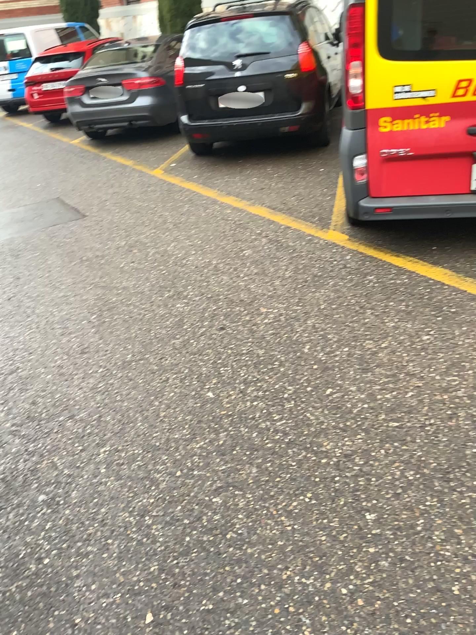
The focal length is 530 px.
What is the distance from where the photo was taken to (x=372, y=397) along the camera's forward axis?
2303 mm

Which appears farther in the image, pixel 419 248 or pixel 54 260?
pixel 54 260

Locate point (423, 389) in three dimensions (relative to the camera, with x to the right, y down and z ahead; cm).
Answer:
(82, 35, 231)

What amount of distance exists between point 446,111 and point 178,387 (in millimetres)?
2172

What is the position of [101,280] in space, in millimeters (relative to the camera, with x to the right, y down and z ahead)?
(-962, -215, 3744)

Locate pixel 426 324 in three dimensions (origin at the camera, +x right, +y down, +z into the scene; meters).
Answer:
(1.00, 0.08, 2.77)

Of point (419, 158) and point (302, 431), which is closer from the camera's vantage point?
point (302, 431)

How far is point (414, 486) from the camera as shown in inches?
72.9

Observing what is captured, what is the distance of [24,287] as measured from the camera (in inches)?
149

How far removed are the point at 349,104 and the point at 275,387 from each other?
5.82ft

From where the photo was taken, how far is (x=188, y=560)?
1.71 metres

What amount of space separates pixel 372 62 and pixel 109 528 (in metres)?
2.77

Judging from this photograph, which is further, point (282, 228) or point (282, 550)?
point (282, 228)

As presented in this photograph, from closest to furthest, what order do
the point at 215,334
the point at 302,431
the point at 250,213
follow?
1. the point at 302,431
2. the point at 215,334
3. the point at 250,213

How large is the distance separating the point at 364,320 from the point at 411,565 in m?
1.47

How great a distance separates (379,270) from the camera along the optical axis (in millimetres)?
3369

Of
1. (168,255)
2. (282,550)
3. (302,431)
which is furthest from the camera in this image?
(168,255)

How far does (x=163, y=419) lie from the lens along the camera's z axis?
2.34 meters

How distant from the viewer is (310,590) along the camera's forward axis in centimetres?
158

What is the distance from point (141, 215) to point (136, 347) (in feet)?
7.62

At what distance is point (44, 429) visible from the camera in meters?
2.37

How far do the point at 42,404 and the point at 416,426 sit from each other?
1.72m

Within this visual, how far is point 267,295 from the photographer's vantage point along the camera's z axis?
3.26m
